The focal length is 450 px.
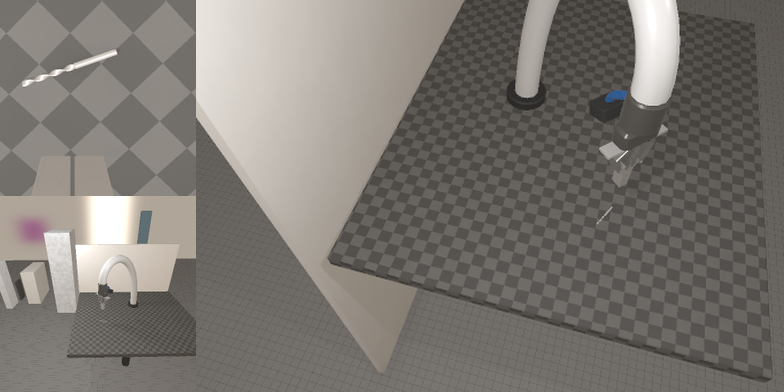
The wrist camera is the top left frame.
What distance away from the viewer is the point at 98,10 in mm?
225

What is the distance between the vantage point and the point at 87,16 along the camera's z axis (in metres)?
0.225

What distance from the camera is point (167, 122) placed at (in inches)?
9.70

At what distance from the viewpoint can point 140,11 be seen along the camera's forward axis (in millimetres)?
227

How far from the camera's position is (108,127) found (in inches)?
9.63

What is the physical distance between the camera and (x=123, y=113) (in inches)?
9.55

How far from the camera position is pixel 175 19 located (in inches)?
9.03

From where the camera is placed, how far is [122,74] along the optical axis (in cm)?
23.6
